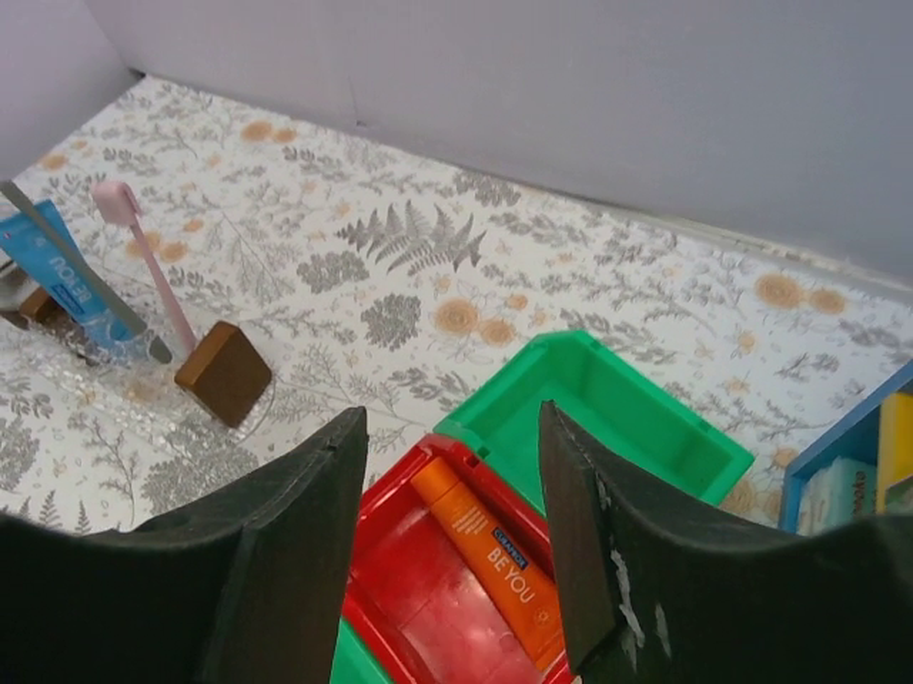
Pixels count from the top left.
Prompt: Are the gripper fingertips closer than 20cm to the blue toothpaste located at (23, 241)?
Response: no

Prompt: Sideways distance, fingertips to the red plastic bin located at (420, 609), in centimeters?
Response: left by 2.4cm

Prompt: Could you work out how far sideways the hand must move to line up with the pink toothbrush located at (116, 200), in centimeters?
Response: left by 21.8cm

